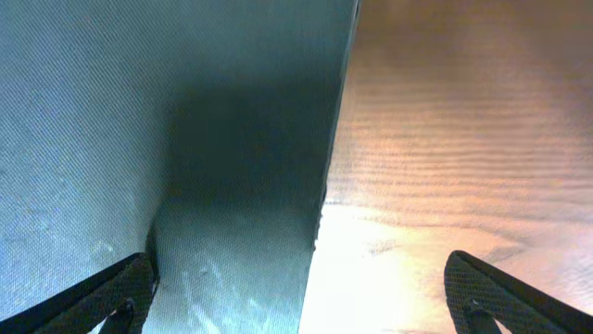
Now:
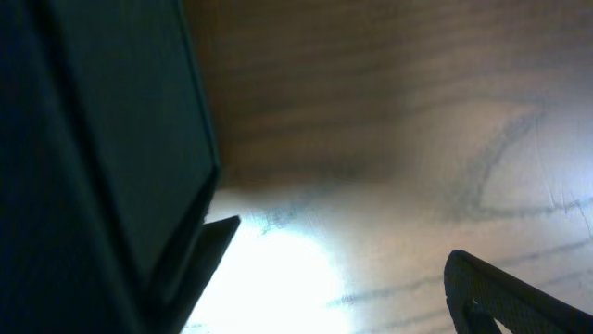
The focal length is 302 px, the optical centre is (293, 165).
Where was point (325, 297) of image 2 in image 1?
[344, 320]
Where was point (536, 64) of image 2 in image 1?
[525, 216]
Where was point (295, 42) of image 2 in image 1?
[368, 169]
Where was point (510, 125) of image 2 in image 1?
[497, 250]
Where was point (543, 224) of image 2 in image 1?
hidden
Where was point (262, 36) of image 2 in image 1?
[349, 162]
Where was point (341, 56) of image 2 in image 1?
[394, 182]
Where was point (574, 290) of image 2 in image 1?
out of view
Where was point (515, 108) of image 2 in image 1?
[503, 240]
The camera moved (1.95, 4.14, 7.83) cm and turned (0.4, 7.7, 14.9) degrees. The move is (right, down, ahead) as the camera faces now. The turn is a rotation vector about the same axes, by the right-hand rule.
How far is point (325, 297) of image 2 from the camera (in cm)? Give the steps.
Same point in image 1: (344, 320)
Lens distortion: small
Corrected for the turn = (344, 320) rotated by (-0.4, -7.7, -14.9) degrees = (341, 306)
Disparity in x = 341 - 325 = 16 px
Pixels from centre = 341 - 293 = 48 px
Depth = (focal length * move right - pixels from centre * move ahead) / disparity = (302 * 1.95 - 48 * 7.83) / 16 = (588.9 - 375.84) / 16 = 213.06 / 16 = 13.3 cm
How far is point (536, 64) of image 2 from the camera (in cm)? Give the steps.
Same point in image 1: (525, 216)
Lens distortion: small
Corrected for the turn = (525, 216) rotated by (-0.4, -7.7, -14.9) degrees = (471, 162)
Disparity in y = 162 - 64 = 98 px
Pixels from centre = 162 - 165 = -3 px
Depth = (focal length * move down - pixels from centre * move ahead) / disparity = (302 * 4.14 - (-3) * 7.83) / 98 = (1250.28 - (-23.49)) / 98 = 1273.77 / 98 = 13.0 cm
